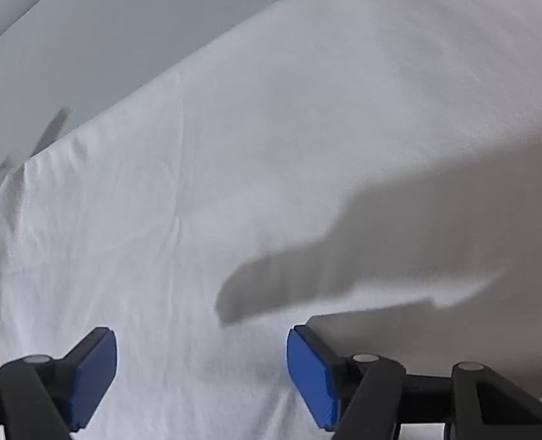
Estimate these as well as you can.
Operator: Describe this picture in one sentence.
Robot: A large piece of white cloth fills most of the view, with dark shadows falling across it and black and blue gripper jaws along the bottom edge.
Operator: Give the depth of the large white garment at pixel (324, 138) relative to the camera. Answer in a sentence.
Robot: It's roughly 21.8 cm from the lens.
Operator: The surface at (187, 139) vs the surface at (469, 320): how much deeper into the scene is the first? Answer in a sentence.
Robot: I'd say 12.0 cm.
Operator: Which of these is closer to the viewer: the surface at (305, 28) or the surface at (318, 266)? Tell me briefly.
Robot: The surface at (318, 266), I think.
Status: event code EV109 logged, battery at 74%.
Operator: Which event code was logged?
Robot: EV109
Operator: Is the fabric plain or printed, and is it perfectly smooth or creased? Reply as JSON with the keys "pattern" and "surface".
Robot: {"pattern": "plain", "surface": "creased"}
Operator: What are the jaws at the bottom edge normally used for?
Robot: Gripping and picking up things
